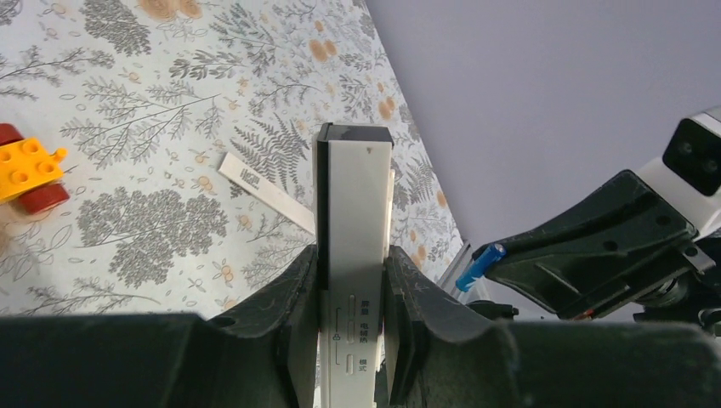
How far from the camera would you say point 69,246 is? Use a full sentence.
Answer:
The range from the camera to point 69,246 is 279mm.
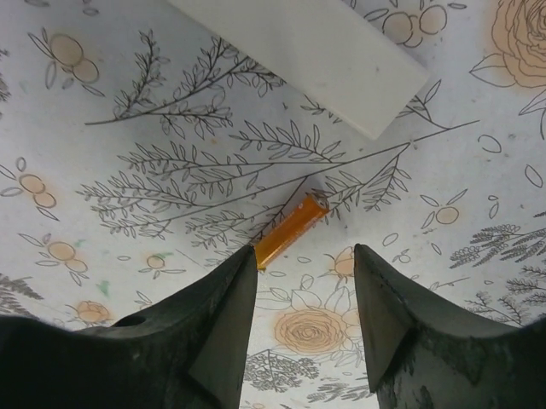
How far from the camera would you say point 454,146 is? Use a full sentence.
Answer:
The range from the camera to point 454,146 is 129mm.
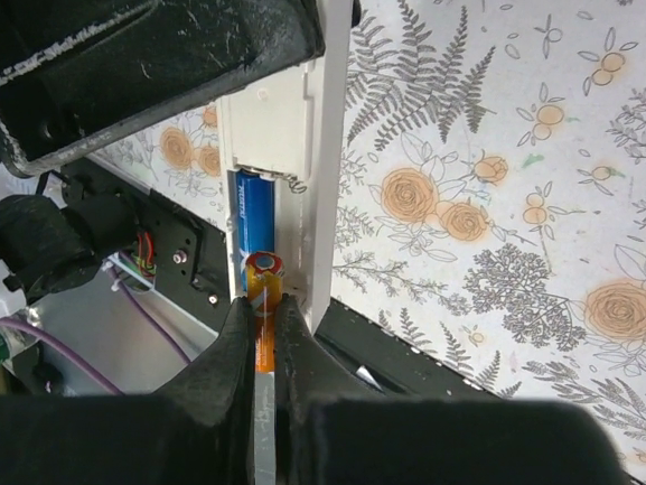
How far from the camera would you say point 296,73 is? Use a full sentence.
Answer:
The range from the camera to point 296,73 is 109mm.
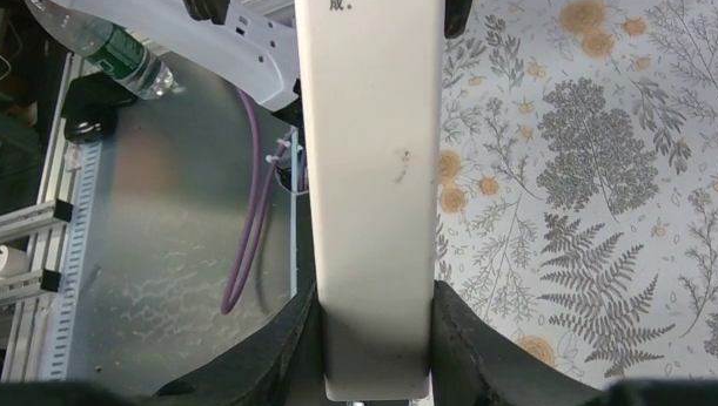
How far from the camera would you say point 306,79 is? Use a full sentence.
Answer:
The range from the camera to point 306,79 is 103mm.
